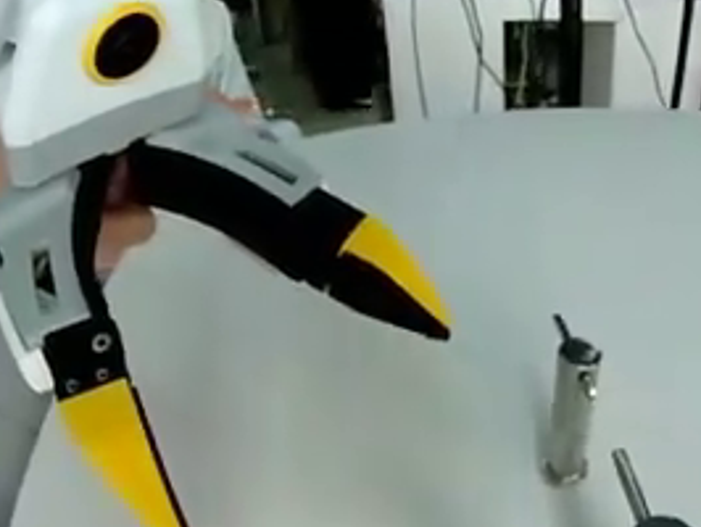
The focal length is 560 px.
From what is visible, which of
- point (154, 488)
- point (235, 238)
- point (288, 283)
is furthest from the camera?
point (288, 283)

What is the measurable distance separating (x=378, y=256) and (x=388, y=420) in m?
0.081

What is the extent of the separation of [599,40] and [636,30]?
0.583 ft

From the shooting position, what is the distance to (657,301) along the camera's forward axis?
0.263 meters

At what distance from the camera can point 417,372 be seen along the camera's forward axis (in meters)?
0.250

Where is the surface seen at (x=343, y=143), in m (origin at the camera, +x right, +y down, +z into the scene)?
(-0.009, -0.112, 0.514)

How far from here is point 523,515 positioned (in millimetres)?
178

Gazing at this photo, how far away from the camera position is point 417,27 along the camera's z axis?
186.6cm

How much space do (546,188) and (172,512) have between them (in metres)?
0.339

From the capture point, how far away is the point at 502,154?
44.2 cm

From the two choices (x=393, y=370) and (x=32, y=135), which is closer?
(x=32, y=135)

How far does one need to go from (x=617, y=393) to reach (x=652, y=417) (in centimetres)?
1.9

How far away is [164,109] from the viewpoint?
0.612 feet

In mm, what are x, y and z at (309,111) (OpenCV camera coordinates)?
(-258, -881, 3157)

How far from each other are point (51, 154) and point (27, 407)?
209mm

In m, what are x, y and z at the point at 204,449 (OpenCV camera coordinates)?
(-0.068, 0.079, 0.237)

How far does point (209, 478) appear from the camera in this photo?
0.223 metres

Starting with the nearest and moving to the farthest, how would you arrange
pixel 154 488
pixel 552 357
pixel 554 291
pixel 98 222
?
pixel 154 488
pixel 98 222
pixel 552 357
pixel 554 291

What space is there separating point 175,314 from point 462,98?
1.837 metres

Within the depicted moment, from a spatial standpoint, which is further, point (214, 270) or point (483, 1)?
point (483, 1)

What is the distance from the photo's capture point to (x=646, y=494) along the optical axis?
0.567ft

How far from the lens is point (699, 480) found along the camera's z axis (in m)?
0.171

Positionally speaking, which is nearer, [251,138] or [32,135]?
[32,135]
